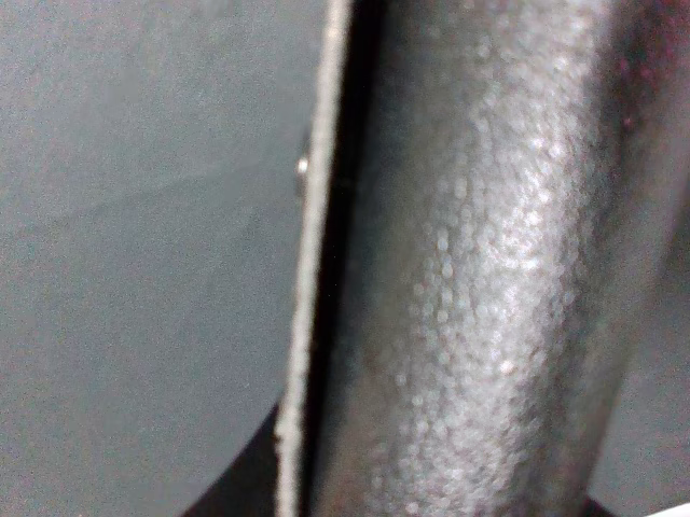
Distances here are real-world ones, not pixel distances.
Operator: how far is it the spot at column 301, row 120 to the spot at column 631, row 486
No need to be exact.
Robot: The direct distance between the spot at column 301, row 120 and the spot at column 631, row 486 works out to 26 centimetres.
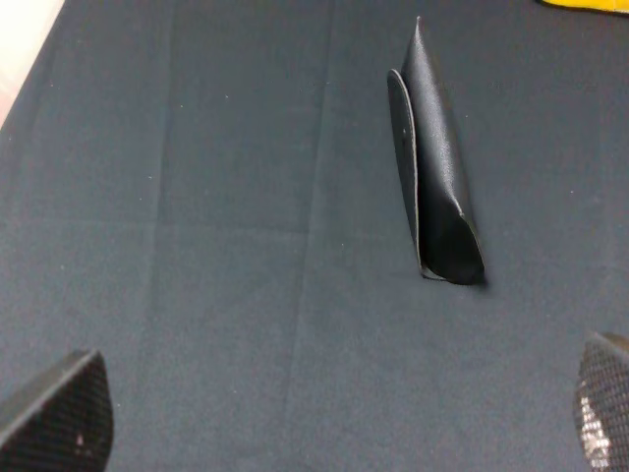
Operator: how far is it the tabletop at column 198, row 197 to the spot at column 556, row 259
No need to be exact.
Robot: The direct distance between the tabletop at column 198, row 197 and the spot at column 556, row 259 works out to 24 centimetres.
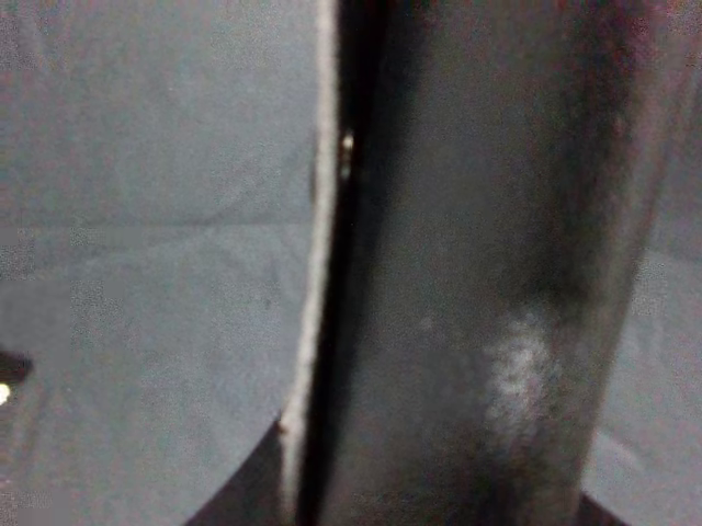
Operator: how far is it the spot at column 178, row 401 to the spot at column 669, row 203
No need to be exact.
Robot: The direct distance between the spot at column 178, row 401 and the spot at column 669, row 203 works out to 25 centimetres.
